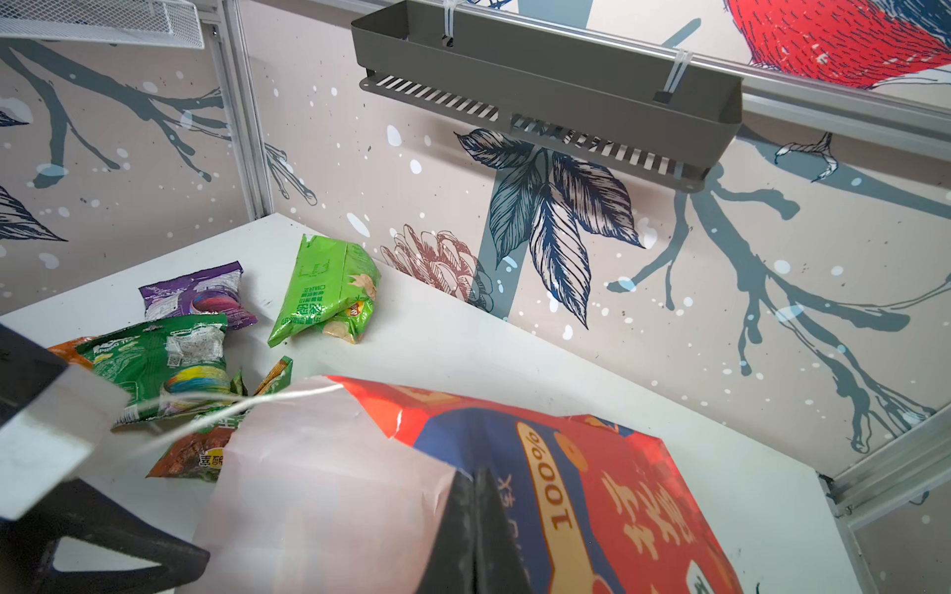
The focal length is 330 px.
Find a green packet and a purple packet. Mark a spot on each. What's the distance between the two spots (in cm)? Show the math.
Green packet: at (335, 279), depth ~ 51.2 cm
Purple packet: at (203, 291), depth ~ 48.6 cm
Gap across the image ~ 18.3 cm
Depth gap = 51.2 - 48.6 = 2.6 cm
Total distance = sqrt(gap across the image**2 + depth gap**2) = sqrt(18.3**2 + 2.6**2) = 18.5 cm
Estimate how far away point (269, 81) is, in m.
0.648
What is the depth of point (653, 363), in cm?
56.5
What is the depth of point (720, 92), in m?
0.341
